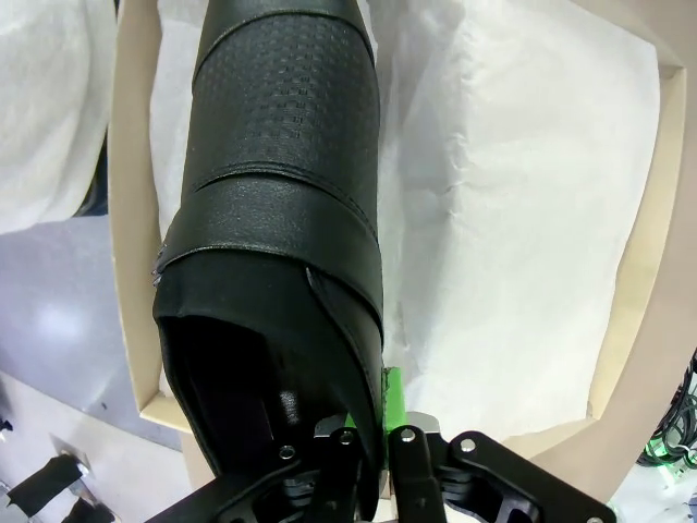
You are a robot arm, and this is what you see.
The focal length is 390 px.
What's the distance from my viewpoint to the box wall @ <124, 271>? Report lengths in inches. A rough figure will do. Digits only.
10
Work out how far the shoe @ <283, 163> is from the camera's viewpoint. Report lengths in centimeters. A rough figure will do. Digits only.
10
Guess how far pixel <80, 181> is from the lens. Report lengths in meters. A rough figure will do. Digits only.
0.41
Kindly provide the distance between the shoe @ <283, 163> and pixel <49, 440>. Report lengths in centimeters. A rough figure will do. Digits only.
317
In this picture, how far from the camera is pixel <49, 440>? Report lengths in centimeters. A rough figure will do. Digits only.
208
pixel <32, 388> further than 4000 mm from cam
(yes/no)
no
